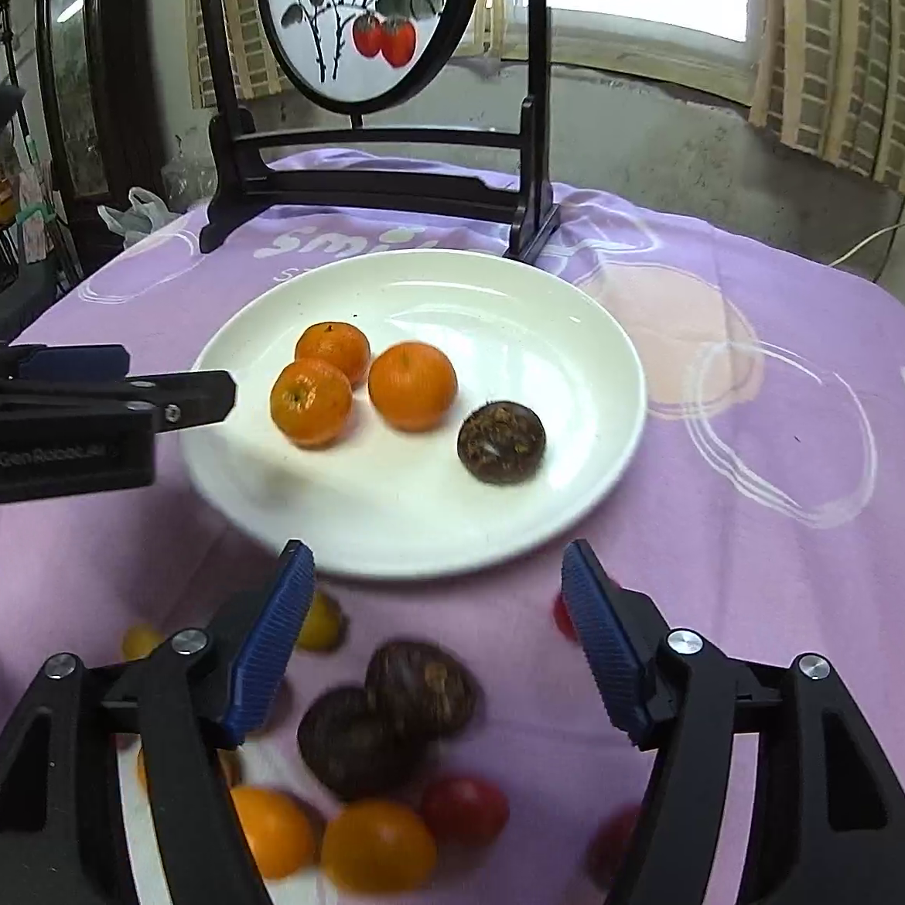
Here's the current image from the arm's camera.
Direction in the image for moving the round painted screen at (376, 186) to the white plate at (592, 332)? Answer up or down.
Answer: down
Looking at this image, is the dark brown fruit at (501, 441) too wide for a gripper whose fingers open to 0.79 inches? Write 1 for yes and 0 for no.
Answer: 1
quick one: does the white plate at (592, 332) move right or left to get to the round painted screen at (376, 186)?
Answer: left
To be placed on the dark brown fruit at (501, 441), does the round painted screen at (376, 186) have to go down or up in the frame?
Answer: down
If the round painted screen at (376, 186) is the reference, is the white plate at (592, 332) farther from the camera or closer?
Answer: closer
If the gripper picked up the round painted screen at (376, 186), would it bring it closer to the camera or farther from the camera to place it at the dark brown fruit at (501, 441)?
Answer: closer
